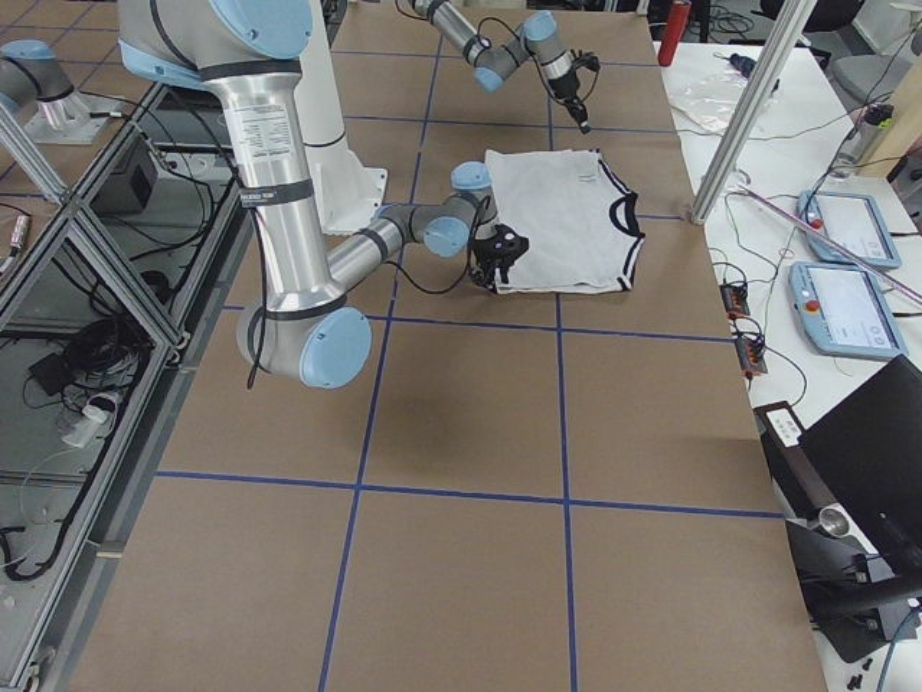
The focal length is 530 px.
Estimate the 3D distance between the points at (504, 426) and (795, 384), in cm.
73.1
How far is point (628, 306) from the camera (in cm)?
127.9
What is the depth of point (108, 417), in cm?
186.8
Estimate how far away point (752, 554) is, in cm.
95.2
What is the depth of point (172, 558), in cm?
94.8
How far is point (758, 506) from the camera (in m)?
1.00
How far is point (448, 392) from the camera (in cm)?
114.2
